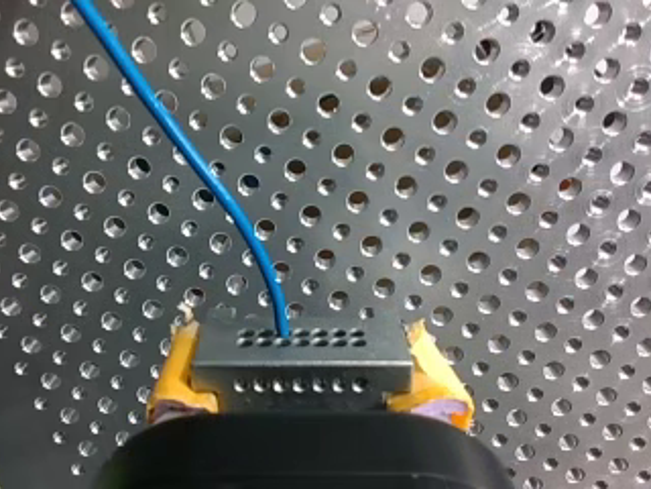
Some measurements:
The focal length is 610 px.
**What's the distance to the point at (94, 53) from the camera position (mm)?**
about 230 mm

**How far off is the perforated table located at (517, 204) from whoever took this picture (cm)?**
about 25.5 cm

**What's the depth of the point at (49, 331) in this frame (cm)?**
about 26.9 cm

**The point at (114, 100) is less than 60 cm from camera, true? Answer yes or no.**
yes

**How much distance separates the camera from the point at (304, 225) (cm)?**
about 25.3 cm

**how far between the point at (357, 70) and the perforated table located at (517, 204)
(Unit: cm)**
about 8.6 cm

